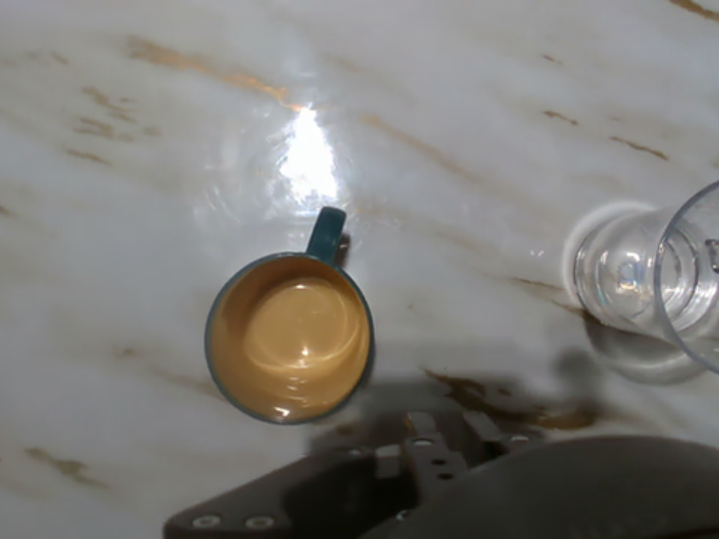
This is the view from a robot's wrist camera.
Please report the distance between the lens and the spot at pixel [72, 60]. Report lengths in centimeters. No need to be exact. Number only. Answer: 42
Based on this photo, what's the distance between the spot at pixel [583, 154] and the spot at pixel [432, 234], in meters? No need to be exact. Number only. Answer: 0.11
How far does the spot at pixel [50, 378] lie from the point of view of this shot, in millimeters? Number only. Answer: 423
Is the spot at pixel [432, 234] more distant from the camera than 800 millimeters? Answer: No
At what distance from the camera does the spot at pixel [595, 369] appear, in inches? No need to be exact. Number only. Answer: 17
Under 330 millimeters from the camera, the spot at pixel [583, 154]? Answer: No
